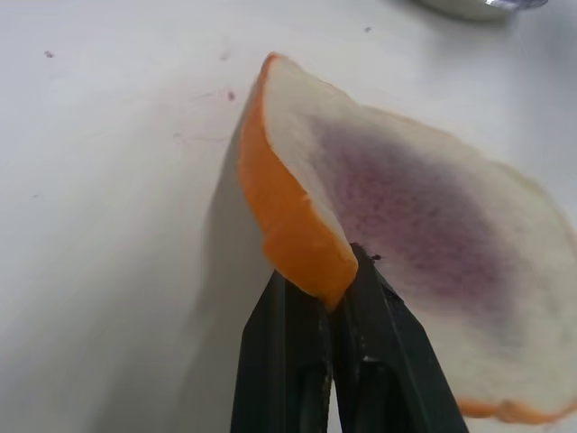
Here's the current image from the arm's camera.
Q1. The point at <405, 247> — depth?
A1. 4.5 inches

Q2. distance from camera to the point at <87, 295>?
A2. 3.8 inches

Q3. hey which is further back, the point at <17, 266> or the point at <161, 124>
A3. The point at <161, 124>

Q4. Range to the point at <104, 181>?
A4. 4.4 inches

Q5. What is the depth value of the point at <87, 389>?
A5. 3.4 inches

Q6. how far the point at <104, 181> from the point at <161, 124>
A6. 1.2 inches

